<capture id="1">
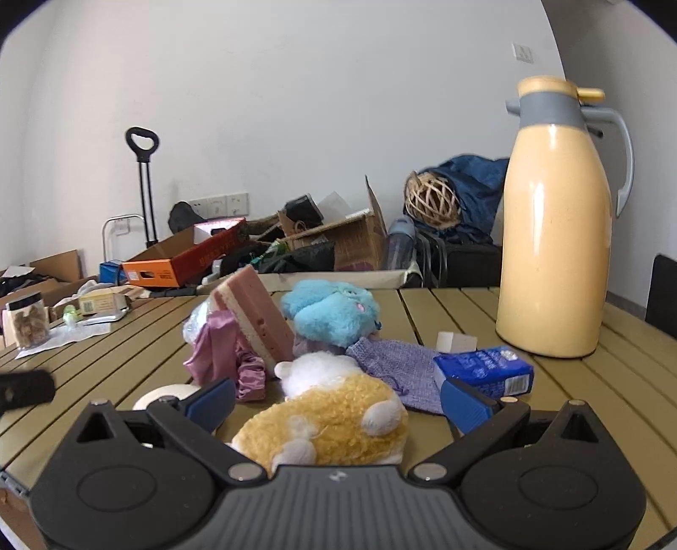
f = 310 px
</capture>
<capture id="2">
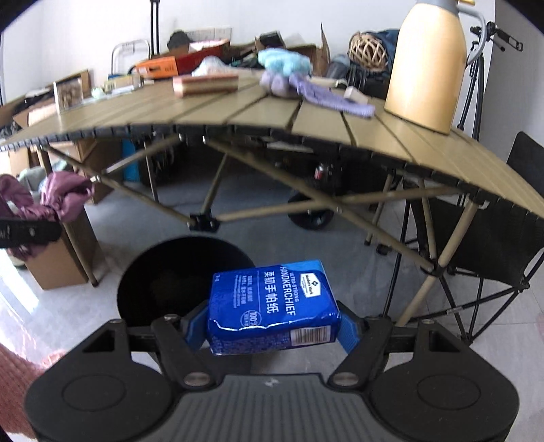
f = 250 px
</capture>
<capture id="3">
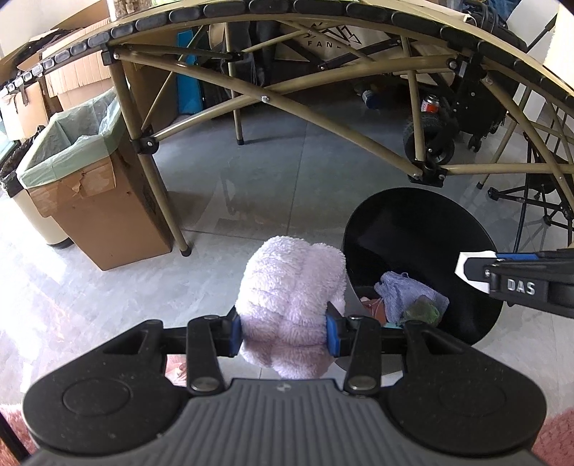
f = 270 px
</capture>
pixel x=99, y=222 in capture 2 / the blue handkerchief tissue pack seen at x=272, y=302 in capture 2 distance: 101.3 centimeters
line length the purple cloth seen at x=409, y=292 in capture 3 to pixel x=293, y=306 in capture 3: 37.0 centimeters
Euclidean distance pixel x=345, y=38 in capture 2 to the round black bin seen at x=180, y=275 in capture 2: 121.5 centimeters
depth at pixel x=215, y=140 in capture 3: 84.4 centimeters
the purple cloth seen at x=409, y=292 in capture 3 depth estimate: 41.8 centimeters
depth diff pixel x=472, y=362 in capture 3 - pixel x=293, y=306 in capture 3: -6.0 centimeters
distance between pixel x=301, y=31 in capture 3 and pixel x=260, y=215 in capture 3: 46.8 centimeters
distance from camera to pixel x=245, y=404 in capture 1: 24.8 centimeters
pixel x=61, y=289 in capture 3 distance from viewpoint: 51.4 centimeters
